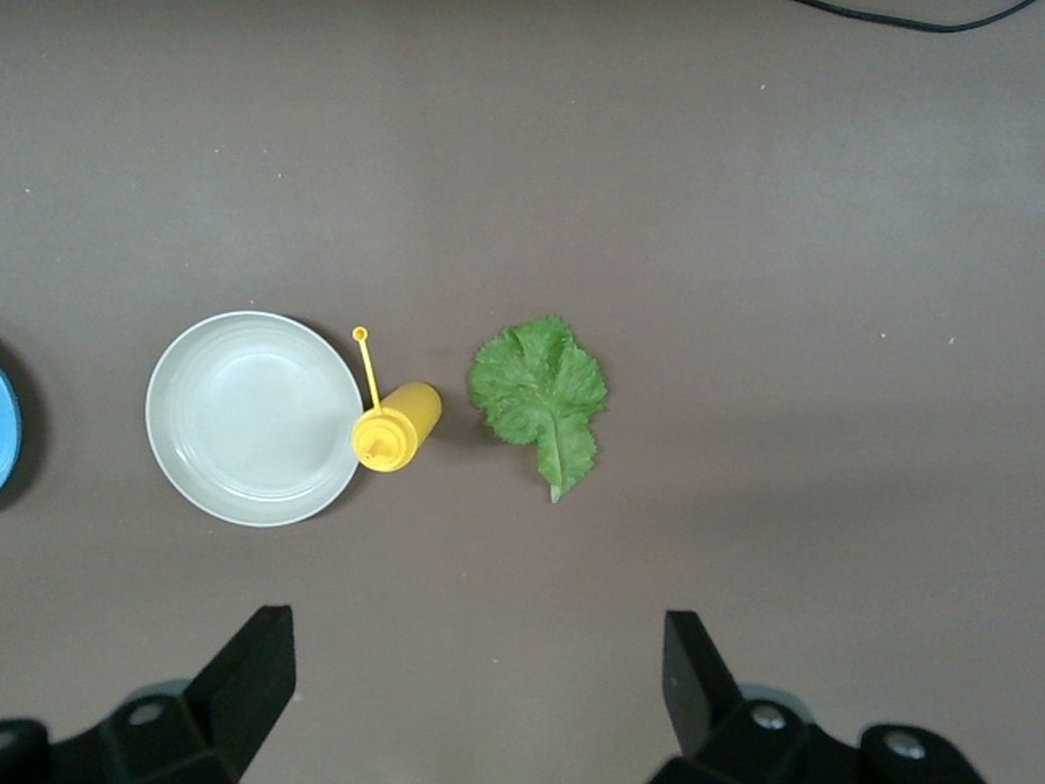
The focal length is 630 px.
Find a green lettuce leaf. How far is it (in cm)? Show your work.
Pixel: (539, 387)
Endpoints: (495, 336), (595, 454)
Size in the image = sqrt((595 - 495)**2 + (454 - 336)**2) = 155 px
Actual size ~ 14.2 cm
Depth = focal length * actual size / size in the image = 630 * 14.2 / 155 = 57.7 cm
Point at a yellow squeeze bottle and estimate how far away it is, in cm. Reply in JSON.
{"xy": [389, 433], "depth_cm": 43.8}
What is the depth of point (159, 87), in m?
0.542
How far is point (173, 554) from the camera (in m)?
0.611
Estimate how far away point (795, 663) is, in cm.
63.1
